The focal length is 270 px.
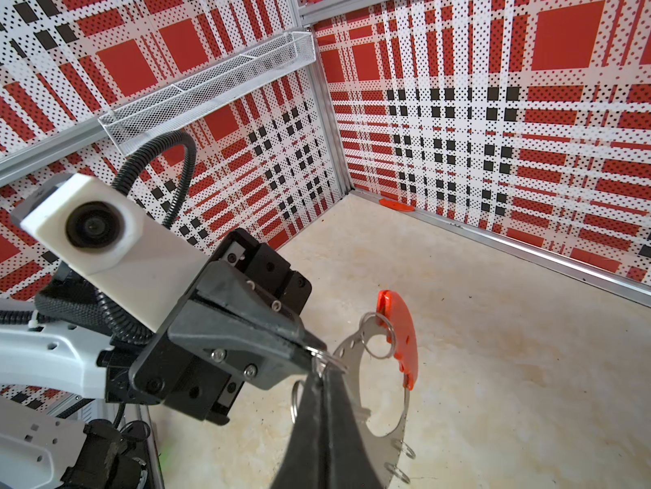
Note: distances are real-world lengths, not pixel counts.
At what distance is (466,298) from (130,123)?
70.2cm

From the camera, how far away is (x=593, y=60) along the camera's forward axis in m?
0.36

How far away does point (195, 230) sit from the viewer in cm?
68.8

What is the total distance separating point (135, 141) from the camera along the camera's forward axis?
20.25 inches

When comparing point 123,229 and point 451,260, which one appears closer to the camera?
point 123,229

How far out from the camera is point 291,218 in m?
0.86

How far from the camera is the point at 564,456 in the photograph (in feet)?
1.11

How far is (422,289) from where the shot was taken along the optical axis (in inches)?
22.00

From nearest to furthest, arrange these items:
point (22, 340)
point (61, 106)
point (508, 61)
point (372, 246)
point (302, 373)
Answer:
point (302, 373) < point (22, 340) < point (508, 61) < point (61, 106) < point (372, 246)

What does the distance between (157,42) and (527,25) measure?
63.4 centimetres

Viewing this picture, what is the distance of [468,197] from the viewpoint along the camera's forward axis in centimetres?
64.4

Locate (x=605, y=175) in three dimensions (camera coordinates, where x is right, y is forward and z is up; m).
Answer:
(0.440, 0.433, 0.101)

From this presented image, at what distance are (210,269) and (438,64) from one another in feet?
1.84

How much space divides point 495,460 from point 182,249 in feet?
1.43

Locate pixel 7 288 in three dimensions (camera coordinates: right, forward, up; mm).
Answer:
(-595, 510, -76)

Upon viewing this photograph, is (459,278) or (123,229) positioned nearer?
(123,229)

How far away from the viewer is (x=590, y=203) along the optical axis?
470 millimetres

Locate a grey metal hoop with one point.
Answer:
[377, 336]
